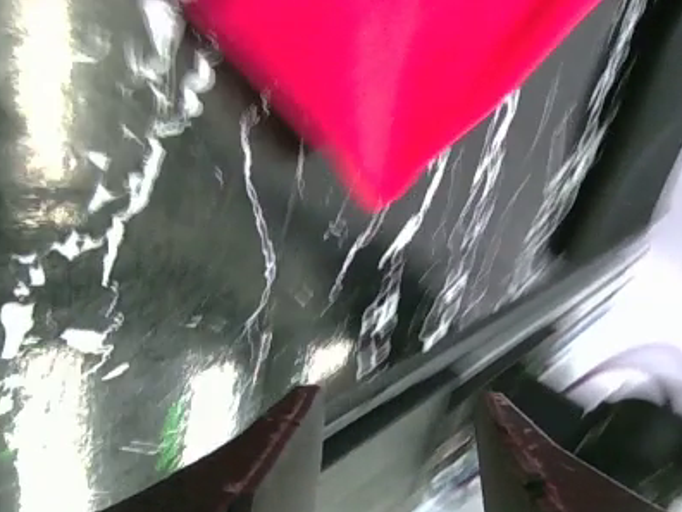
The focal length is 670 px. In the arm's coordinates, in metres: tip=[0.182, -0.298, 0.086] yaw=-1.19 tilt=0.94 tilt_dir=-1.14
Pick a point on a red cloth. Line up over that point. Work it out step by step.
Red cloth: pixel (388, 4)
Where the gripper would land: (168, 260)
Gap right in the picture ~ 0.053 m
Gap up in the picture ~ 0.060 m
Picture right, in the arm's axes = (cos(yaw), sin(yaw)) = (cos(-1.19), sin(-1.19)) = (0.372, -0.928)
Picture up, in the arm's axes = (-sin(yaw), cos(yaw)) = (0.928, 0.372)
Move = gap right * picture right + gap up * picture up = 0.053 * (0.372, -0.928) + 0.060 * (0.928, 0.372) = (0.075, -0.027) m
Goal = tip + move = (0.182, -0.298) + (0.075, -0.027) = (0.257, -0.325) m
Distance to move = sqrt(0.075**2 + (-0.027)**2) = 0.080 m
Lined up already (within 0.02 m)? 0.080 >= 0.02, so no
